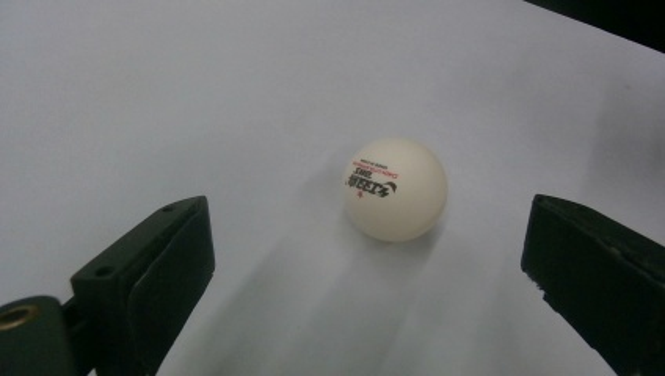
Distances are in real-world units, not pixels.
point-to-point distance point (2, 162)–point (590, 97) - 13.0 inches
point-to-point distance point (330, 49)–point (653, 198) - 8.0 inches
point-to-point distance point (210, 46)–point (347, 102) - 3.7 inches
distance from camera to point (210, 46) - 8.3 inches
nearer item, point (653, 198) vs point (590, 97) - Point (653, 198)
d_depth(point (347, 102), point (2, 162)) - 2.1 inches
